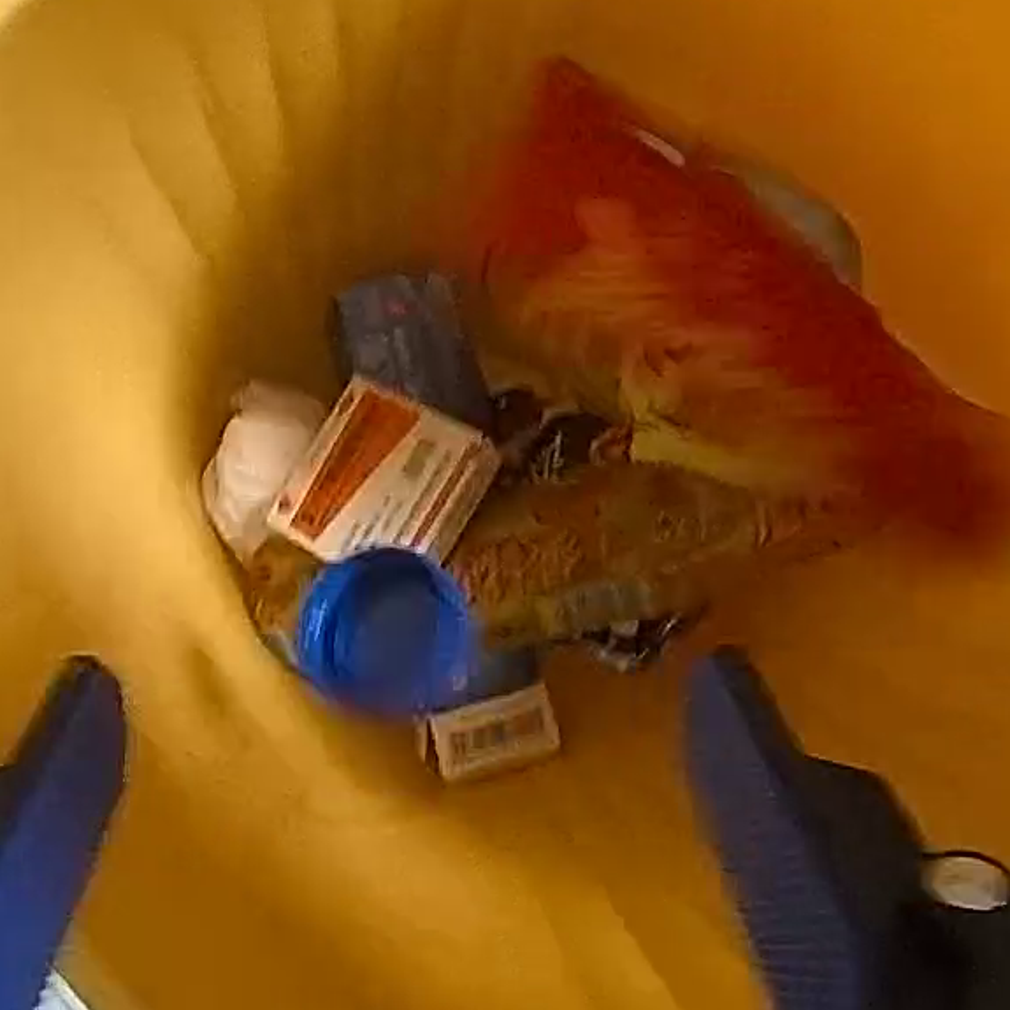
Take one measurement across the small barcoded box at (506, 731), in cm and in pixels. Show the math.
True span ~ 3.6 cm
Opposite edges: (429, 758), (556, 715)
Span in the image = sqrt((556 - 429)**2 + (758 - 715)**2) = 134 px
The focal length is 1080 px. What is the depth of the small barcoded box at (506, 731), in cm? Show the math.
Distance = focal length * true span / span in the image = 1080 * 3.6 / 134 = 29.0 cm
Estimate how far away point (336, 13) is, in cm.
18.4
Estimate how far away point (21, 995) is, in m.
0.076
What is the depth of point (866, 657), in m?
0.211
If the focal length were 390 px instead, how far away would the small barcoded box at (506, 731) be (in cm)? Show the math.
Distance = focal length * true span / span in the image = 390 * 3.6 / 134 = 10.5 cm
